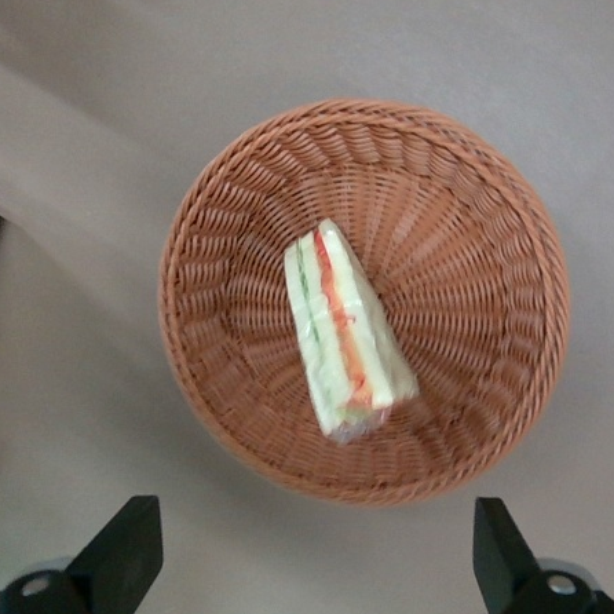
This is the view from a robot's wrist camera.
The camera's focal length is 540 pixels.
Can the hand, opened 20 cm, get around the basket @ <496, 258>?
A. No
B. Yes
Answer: A.
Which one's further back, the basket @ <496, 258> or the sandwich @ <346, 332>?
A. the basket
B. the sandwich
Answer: A.
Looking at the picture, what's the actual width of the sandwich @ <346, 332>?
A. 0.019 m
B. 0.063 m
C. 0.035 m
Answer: B.
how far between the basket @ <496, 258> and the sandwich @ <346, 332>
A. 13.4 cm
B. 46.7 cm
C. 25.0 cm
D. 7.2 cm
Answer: A.
